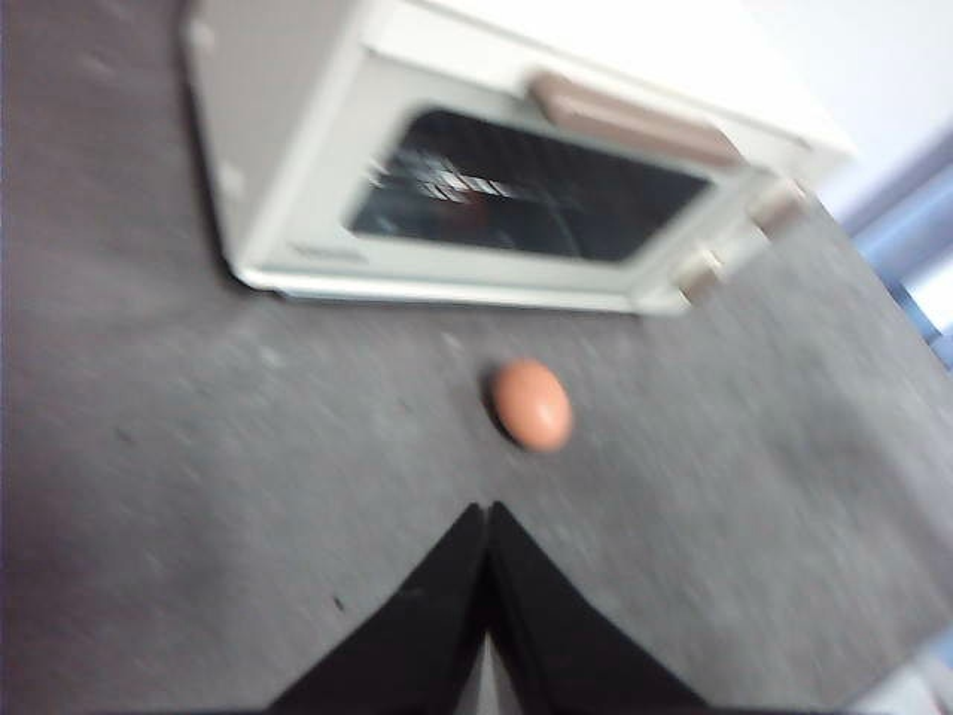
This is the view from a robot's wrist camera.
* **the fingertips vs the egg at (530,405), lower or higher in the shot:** lower
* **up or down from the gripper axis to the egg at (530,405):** down
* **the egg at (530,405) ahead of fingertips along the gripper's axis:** 27cm
